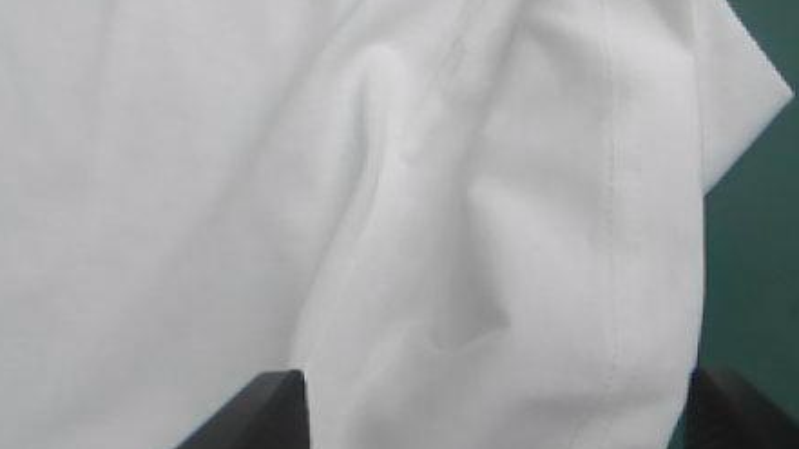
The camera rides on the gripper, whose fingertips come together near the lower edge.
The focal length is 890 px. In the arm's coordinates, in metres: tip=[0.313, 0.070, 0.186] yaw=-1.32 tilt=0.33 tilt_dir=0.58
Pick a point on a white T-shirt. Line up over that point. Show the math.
White T-shirt: at (366, 96)
Where the gripper would land: (530, 303)
Offset right in the image ≈ -0.044 m
Offset up in the image ≈ 0.053 m
Image right, in the arm's axes = (cos(yaw), sin(yaw)) = (cos(-1.32), sin(-1.32)) = (0.248, -0.969)
Image up, in the arm's axes = (-sin(yaw), cos(yaw)) = (0.969, 0.248)
Move = offset right × image right + offset up × image up = -0.044 × (0.248, -0.969) + 0.053 × (0.969, 0.248) = (0.040, 0.056) m
Target = tip + move = (0.313, 0.070) + (0.040, 0.056) = (0.353, 0.126) m
Distance to move = √(0.040² + 0.056²) = 0.069 m
Lined up before moving (within 0.02 m)? 0.069 ≥ 0.02, so no
